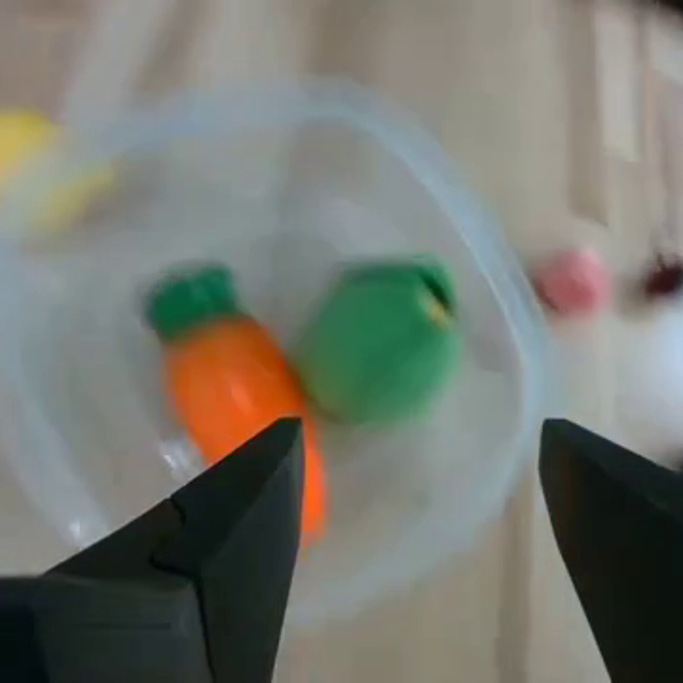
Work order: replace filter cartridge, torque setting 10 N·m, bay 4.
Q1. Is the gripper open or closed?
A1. The gripper is open.

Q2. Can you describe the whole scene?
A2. A clear, rounded container sits on a pale, wood-like surface, with an orange carrot with a green top and a rounded green item inside. Something yellow is at the left, and a small pink object and a dark red one are at the right. Two dark gripper fingers reach in from the bottom of the view.

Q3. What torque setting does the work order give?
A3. 10 N·m

Q4. is the orange carrot near 241,406 on the gripper's right side
A4. no

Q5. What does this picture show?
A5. A blurry close view looks down past two dark gripper fingers at a clear bowl-like container holding an orange carrot and a rounded green object.

